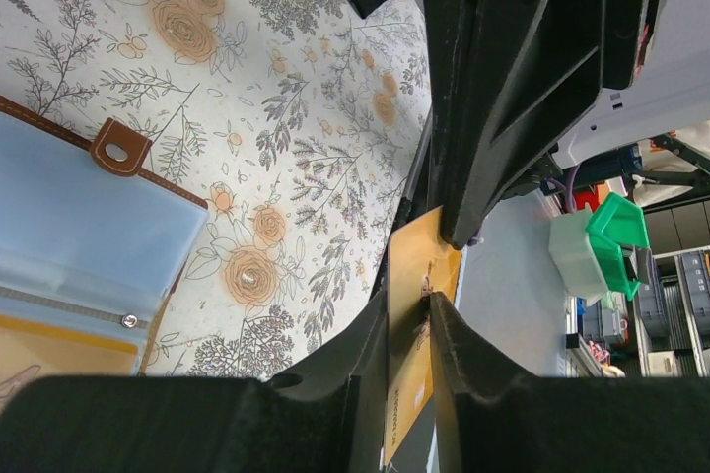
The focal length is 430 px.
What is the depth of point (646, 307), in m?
3.702
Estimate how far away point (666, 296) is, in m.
3.712
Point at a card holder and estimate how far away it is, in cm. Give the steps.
Position in the image: (100, 226)
Opposite edges: (52, 325), (113, 119)
Size in pixels = sqrt((113 - 52)^2 + (325 - 119)^2) = 215 px
Real size ≈ 10.0 cm
Distance = focal length * real size / size in pixels = 430 * 10.0 / 215 = 20.0 cm
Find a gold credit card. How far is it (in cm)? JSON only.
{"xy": [425, 261], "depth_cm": 13.5}
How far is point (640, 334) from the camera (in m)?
3.535
